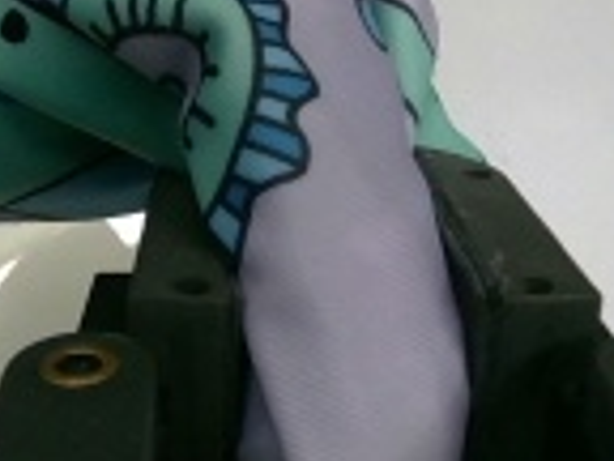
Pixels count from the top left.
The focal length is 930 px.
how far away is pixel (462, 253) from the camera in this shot About 8.9 cm
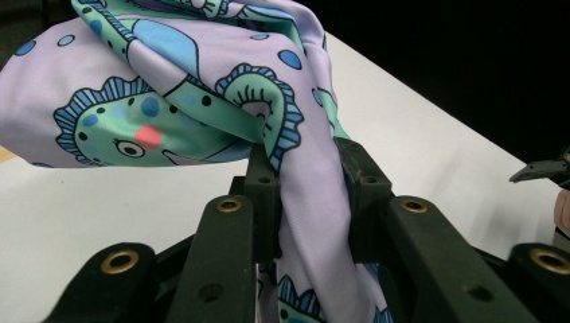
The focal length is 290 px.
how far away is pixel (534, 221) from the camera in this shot About 40.4 cm
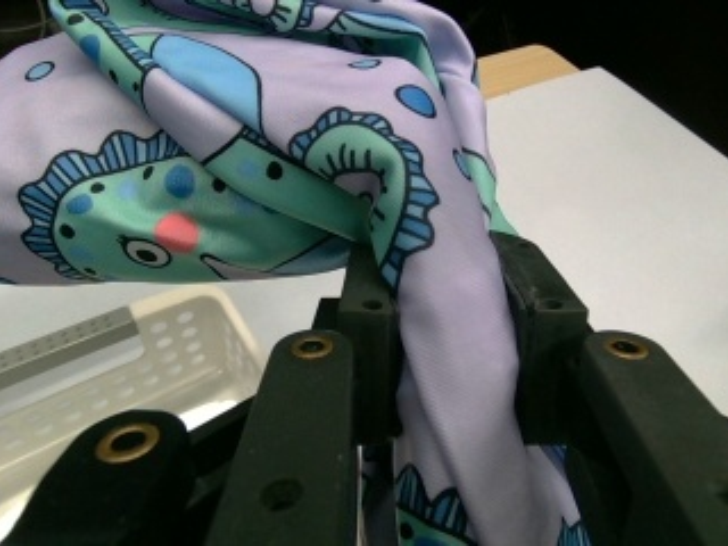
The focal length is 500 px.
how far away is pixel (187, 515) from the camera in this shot About 6.4 cm
